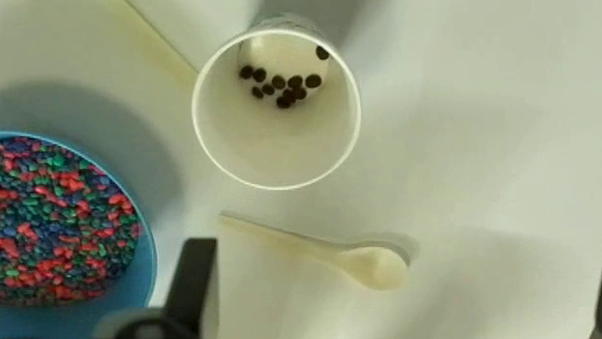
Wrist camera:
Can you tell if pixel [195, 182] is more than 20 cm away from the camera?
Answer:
Yes
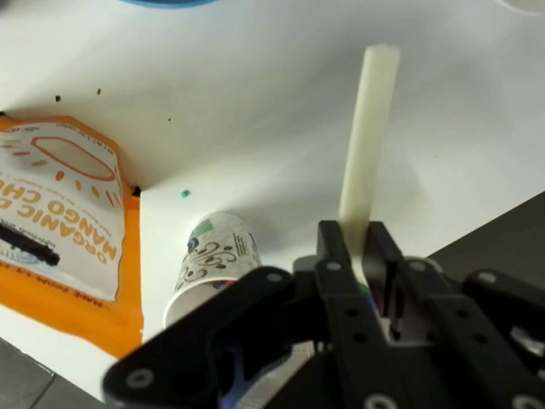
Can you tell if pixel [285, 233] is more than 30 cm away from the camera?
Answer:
Yes
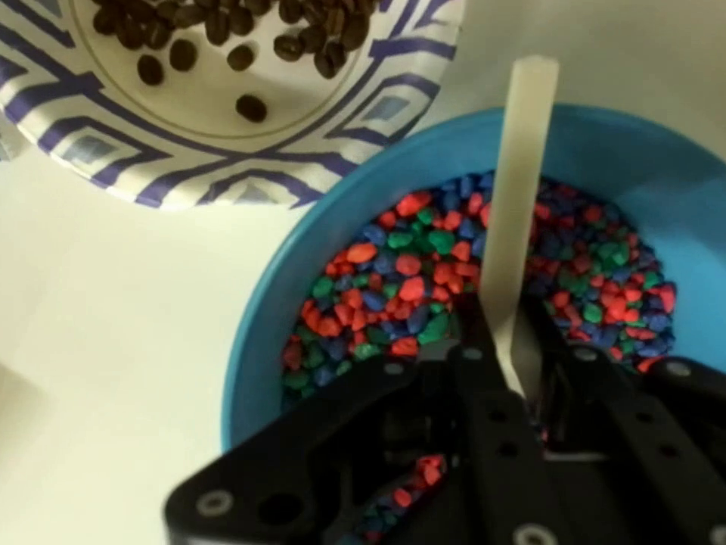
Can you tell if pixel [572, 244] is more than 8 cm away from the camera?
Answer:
Yes
